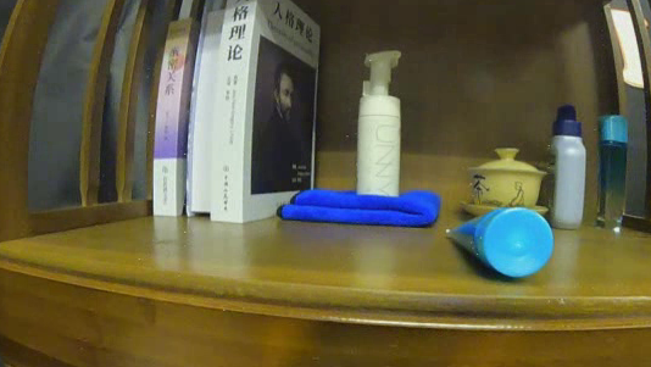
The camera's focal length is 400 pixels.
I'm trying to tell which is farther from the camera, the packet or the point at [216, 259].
Can't see any packet

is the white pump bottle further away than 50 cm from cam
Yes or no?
No

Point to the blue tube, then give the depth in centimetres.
[504, 238], 16 cm

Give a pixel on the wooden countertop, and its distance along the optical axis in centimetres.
[341, 266], 18 cm

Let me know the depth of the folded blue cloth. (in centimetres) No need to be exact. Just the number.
35

